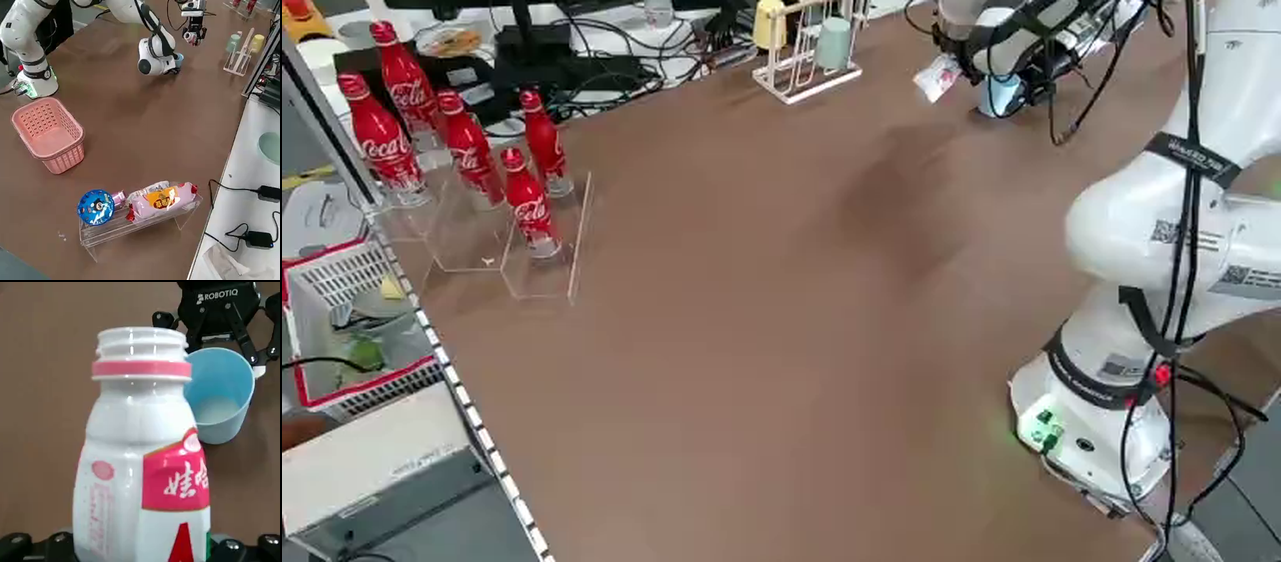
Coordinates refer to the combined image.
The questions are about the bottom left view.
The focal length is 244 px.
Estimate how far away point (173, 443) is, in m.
0.087
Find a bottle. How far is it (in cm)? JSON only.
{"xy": [142, 489], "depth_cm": 8.4}
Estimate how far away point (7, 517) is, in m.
0.321
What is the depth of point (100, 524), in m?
0.090
